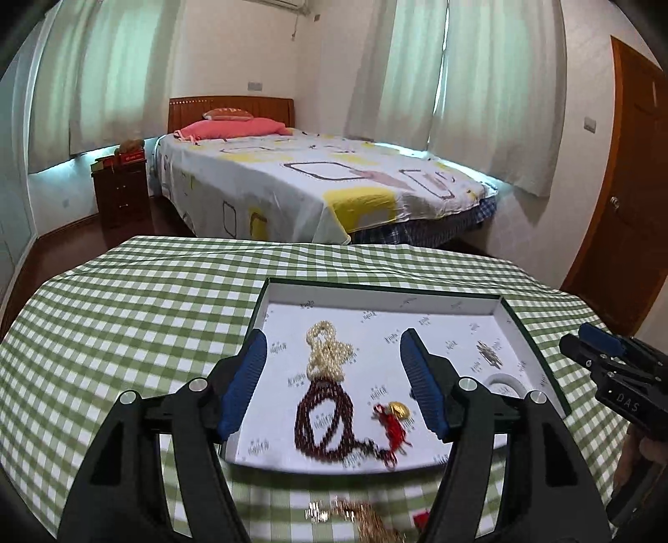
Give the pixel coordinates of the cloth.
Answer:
[278,511]

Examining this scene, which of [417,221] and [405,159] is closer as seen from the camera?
[417,221]

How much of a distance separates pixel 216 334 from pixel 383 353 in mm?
183

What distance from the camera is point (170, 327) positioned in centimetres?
24.8

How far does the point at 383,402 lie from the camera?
210 mm

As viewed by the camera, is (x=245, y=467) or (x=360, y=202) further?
(x=360, y=202)

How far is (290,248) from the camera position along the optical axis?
43.7 centimetres

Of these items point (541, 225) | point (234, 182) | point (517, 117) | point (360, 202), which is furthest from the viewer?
point (541, 225)

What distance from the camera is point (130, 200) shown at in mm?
1435

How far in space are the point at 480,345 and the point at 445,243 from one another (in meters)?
0.92

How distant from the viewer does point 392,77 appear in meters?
1.50

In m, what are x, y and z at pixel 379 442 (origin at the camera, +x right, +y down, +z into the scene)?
(0.037, 0.142, 0.175)

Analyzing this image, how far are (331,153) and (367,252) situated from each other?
29.71 inches

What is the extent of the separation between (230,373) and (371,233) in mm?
544

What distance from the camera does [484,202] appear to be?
50.07 inches

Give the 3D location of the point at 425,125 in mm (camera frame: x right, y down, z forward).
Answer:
(644, -1023, 1537)

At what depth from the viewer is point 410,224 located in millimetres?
728

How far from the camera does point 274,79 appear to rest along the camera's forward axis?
2.14 metres
